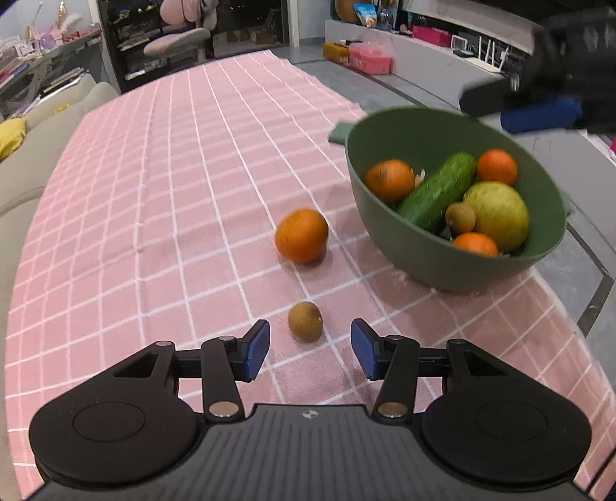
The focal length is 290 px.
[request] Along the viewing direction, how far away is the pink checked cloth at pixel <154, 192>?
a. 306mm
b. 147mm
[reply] a
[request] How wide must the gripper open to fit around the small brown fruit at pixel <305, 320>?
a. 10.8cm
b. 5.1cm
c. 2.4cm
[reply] c
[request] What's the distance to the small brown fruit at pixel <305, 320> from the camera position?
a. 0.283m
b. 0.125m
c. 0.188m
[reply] c
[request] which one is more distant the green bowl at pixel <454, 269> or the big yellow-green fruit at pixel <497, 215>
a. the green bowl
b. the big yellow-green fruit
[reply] b
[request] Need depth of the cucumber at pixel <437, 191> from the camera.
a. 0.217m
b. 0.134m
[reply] a
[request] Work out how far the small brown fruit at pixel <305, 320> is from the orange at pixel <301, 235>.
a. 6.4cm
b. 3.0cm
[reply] a
